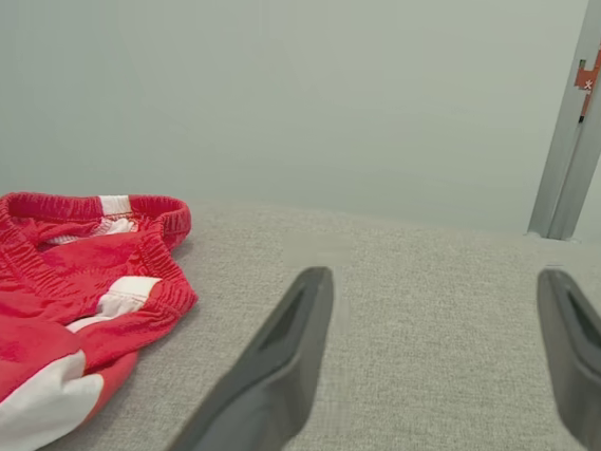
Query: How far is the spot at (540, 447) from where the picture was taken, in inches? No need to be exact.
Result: That's 9 inches.
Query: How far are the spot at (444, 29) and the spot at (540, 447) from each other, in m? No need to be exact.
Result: The distance is about 0.57 meters.
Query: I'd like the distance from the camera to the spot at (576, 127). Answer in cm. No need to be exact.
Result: I'd estimate 67 centimeters.
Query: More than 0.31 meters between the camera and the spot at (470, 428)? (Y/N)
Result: N.
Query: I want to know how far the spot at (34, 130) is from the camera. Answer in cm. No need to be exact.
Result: 85 centimeters.
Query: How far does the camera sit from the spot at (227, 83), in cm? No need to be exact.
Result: 76 centimeters from the camera.
